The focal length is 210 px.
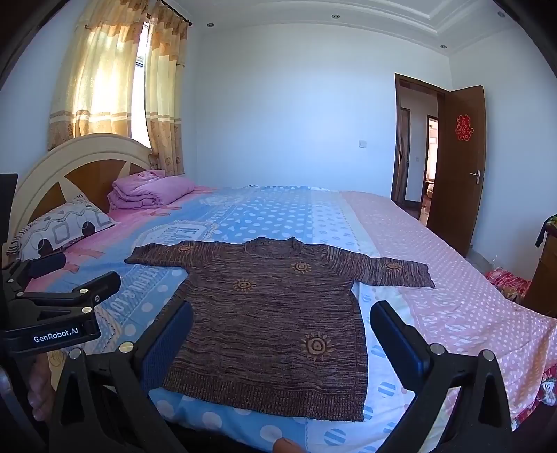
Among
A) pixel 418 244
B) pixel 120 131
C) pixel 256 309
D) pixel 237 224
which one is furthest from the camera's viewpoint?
pixel 120 131

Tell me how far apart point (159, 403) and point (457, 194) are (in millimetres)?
3006

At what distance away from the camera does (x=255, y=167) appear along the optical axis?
97.73 inches

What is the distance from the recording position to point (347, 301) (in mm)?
426

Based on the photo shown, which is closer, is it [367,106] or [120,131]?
[120,131]

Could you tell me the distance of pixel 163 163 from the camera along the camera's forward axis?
160.0cm

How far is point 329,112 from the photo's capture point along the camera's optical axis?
2.121 metres

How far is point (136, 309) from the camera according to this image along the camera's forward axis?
373 millimetres

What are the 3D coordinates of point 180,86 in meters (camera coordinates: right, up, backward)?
(-1.058, 1.610, -1.640)

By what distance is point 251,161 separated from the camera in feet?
8.079

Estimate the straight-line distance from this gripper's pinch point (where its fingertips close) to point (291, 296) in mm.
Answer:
326

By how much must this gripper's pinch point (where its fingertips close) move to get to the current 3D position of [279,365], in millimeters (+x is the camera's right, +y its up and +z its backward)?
(-4, -158, -161)

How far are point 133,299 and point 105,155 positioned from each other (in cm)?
124.4

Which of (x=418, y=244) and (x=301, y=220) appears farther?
(x=301, y=220)

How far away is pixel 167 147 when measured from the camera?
5.415 feet

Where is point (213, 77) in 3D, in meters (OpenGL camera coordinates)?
(-0.859, 2.064, -2.035)

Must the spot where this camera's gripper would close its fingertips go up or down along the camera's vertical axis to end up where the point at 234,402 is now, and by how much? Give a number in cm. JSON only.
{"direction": "down", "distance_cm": 19.4}

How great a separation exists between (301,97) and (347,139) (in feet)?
2.420

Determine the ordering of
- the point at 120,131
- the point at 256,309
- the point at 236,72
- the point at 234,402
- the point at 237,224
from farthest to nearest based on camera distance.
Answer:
1. the point at 236,72
2. the point at 120,131
3. the point at 237,224
4. the point at 256,309
5. the point at 234,402

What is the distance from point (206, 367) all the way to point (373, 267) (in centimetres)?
47.9

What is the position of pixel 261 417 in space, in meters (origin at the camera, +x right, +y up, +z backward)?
(-0.027, -0.248, -0.222)

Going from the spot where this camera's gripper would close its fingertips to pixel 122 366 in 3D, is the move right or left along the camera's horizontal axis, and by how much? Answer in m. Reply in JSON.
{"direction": "left", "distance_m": 0.057}

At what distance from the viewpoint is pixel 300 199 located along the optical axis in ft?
4.247

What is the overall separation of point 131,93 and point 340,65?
223.4 centimetres

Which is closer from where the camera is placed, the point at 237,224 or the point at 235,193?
the point at 237,224

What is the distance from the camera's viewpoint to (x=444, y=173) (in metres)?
2.144

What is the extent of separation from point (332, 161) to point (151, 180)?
1941mm
